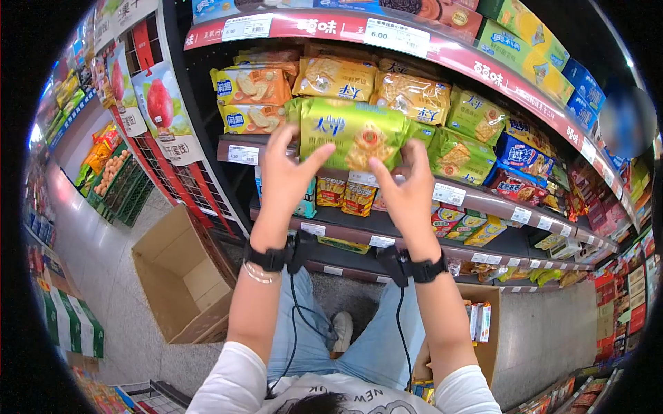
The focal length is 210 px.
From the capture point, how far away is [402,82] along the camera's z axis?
12.47 inches

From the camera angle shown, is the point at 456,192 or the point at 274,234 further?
the point at 456,192

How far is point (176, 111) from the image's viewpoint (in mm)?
253

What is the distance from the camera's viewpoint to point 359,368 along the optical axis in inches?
16.80

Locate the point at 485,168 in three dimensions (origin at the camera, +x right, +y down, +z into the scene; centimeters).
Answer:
(28.3, -7.9, 36.2)

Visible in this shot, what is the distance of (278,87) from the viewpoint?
1.075 feet

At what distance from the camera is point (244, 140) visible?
1.325 feet

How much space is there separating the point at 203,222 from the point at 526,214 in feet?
3.42

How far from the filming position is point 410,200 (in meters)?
0.25

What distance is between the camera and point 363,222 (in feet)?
2.23

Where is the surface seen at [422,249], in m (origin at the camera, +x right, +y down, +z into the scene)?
(0.096, 0.054, 0.256)

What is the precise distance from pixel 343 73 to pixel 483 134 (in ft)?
0.99

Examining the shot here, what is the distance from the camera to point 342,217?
68.1 centimetres

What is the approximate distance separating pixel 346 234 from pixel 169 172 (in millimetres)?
617

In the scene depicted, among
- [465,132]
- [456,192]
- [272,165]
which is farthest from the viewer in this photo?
[456,192]

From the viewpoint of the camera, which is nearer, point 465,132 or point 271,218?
point 271,218

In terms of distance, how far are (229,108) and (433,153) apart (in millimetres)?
432

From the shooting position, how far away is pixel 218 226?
0.69 m

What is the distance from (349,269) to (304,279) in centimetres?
32.8

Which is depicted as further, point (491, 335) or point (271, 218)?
point (491, 335)

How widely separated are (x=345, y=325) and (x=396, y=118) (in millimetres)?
799

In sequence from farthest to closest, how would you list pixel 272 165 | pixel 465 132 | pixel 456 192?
pixel 456 192 > pixel 465 132 > pixel 272 165

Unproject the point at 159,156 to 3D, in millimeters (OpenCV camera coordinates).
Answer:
(-521, -140, 410)
